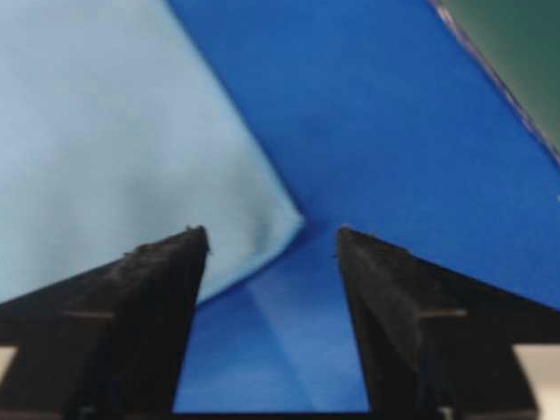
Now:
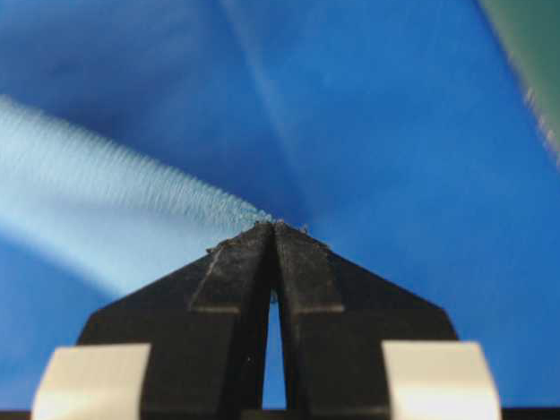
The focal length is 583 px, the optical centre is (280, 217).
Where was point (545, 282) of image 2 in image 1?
[462, 195]
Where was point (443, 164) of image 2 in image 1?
[329, 75]
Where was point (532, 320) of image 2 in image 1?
[452, 242]
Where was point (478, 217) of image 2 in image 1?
[376, 131]
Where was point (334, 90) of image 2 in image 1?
[193, 8]
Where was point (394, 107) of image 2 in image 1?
[265, 18]
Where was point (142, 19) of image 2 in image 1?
out of view
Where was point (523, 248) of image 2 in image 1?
[433, 159]
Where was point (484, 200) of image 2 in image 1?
[381, 110]
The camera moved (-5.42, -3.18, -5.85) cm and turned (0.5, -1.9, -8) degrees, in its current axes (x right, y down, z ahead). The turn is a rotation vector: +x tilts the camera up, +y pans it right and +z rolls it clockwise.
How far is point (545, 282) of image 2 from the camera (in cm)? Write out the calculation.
Match in image 1: (462, 195)
Lens distortion: small
Without the rotation = (462, 195) rotated by (-0.5, 1.9, 8) degrees = (484, 227)
Parallax in x = 484 − 545 = -61 px
Pixels from centre = 484 − 280 = 204 px
Depth = (focal length × move right − pixels from centre × move ahead) ÷ parallax = (583 × (-5.42) − 204 × (-5.85)) ÷ (-61) = (-3159.86 − (-1193.4)) ÷ (-61) = -1966.46 ÷ (-61) = 32.2 cm
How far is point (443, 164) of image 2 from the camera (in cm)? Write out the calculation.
Match in image 1: (329, 75)
Lens distortion: small
Without the rotation = (329, 75) rotated by (-0.5, 1.9, 8) degrees = (367, 89)
Parallax in x = 367 − 443 = -76 px
Pixels from centre = 367 − 280 = 87 px
Depth = (focal length × move right − pixels from centre × move ahead) ÷ parallax = (583 × (-5.42) − 87 × (-5.85)) ÷ (-76) = (-3159.86 − (-508.95)) ÷ (-76) = -2650.91 ÷ (-76) = 34.9 cm
